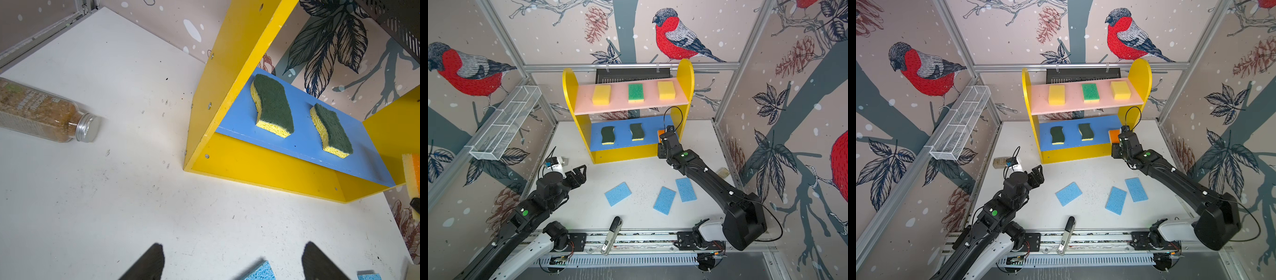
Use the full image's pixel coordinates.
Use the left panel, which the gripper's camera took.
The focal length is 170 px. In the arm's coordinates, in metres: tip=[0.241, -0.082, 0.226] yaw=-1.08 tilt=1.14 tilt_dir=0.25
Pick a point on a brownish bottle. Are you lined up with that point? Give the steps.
Brownish bottle: at (37, 110)
Spot straight below the gripper: (159, 271)
Gap right in the picture ≈ -0.203 m
Gap up in the picture ≈ 0.164 m
Picture right, in the arm's axes = (cos(yaw), sin(yaw)) = (cos(-1.08), sin(-1.08)) = (0.471, -0.882)
Picture up, in the arm's axes = (-sin(yaw), cos(yaw)) = (0.882, 0.471)
Move = gap right × picture right + gap up × picture up = -0.203 × (0.471, -0.882) + 0.164 × (0.882, 0.471) = (0.049, 0.256) m
Goal = tip + move = (0.241, -0.082) + (0.049, 0.256) = (0.290, 0.174) m
Distance to move = √(0.049² + 0.256²) = 0.261 m
Lined up (within 0.02 m)? 0.261 ≥ 0.02, so no
